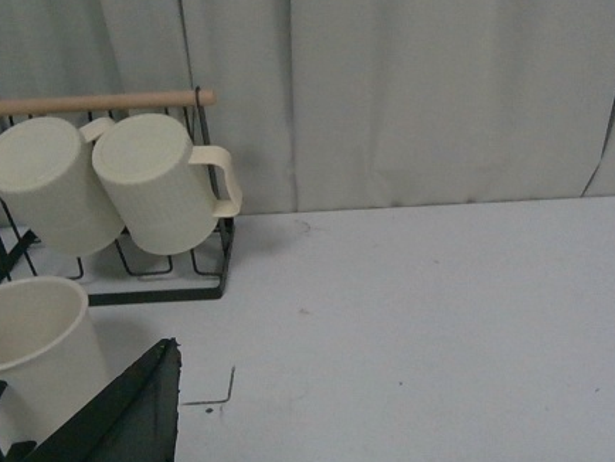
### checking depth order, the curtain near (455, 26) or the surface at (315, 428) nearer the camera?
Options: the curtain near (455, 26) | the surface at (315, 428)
the surface at (315, 428)

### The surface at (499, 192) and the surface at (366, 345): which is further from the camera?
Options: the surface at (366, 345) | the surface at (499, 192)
the surface at (499, 192)

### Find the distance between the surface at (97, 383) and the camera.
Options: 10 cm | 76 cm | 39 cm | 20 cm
39 cm

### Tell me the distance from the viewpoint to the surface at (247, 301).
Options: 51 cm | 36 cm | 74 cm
51 cm

